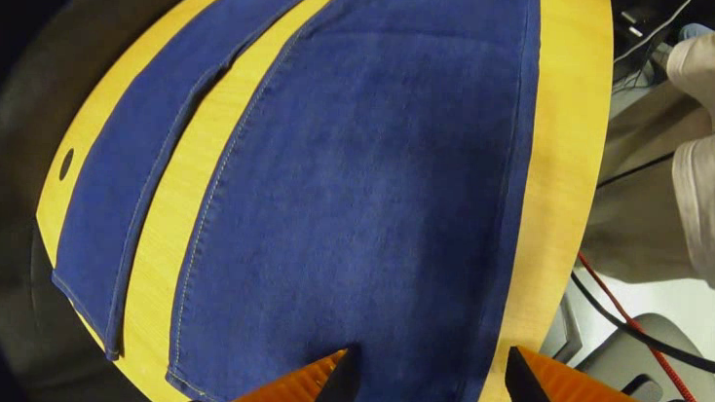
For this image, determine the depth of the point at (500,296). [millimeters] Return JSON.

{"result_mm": 118}

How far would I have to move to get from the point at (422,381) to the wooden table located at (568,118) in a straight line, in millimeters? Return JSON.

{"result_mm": 171}

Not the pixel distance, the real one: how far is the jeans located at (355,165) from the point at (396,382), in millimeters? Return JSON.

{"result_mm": 119}

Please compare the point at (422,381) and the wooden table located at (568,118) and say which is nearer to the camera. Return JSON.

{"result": "point at (422,381)"}

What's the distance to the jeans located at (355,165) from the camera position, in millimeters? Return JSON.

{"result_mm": 157}

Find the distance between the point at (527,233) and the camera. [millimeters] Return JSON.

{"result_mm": 125}

